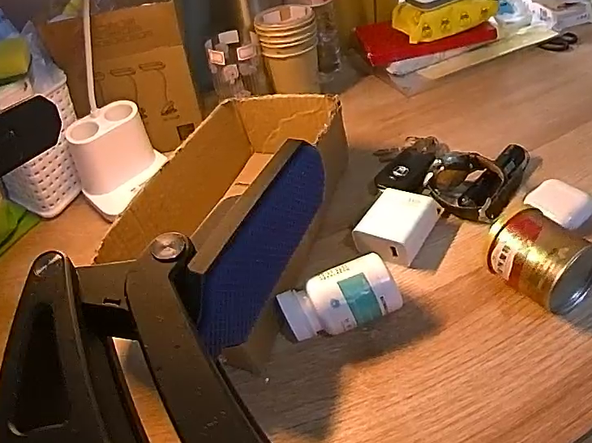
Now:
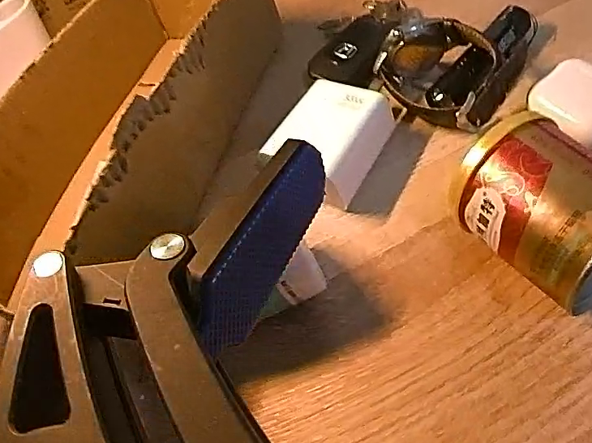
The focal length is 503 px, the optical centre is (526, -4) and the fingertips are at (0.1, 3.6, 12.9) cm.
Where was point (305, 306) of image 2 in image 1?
[384, 320]
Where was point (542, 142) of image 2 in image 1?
[536, 217]
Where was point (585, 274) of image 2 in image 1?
[557, 282]
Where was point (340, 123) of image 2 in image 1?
[406, 215]
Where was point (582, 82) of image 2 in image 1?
[557, 193]
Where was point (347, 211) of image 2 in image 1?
[409, 267]
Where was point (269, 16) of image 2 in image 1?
[341, 146]
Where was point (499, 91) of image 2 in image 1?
[505, 199]
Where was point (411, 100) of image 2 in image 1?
[448, 203]
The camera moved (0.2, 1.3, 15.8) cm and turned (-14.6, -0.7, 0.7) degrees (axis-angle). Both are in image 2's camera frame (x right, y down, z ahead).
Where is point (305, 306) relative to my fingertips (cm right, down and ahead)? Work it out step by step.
Match in image 1: (384, 320)
Lens distortion: too large to triangulate
Depth ≈ 16.2 cm
Right of the camera ≈ -9.0 cm
Down from the camera ≈ 12.7 cm
Offset = (right, down, depth) - fingertips = (-9.0, 12.7, 16.2) - (0.1, 3.6, 12.9) = (-9.1, 9.1, 3.3) cm
Would closing now pinch that exact spot? no
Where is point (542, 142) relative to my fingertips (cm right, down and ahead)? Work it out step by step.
Match in image 1: (536, 217)
Lens distortion: too large to triangulate
Depth ≈ 17.1 cm
Right of the camera = (x - centre x) × depth / focal length = (542 - 526) × 17.1 / 503 = 0.5 cm
Down from the camera = (y - centre y) × depth / focal length = (142 - (-4)) × 17.1 / 503 = 5.0 cm
Offset = (right, down, depth) - fingertips = (0.5, 5.0, 17.1) - (0.1, 3.6, 12.9) = (0.4, 1.4, 4.2) cm
Would closing now pinch that exact spot? no
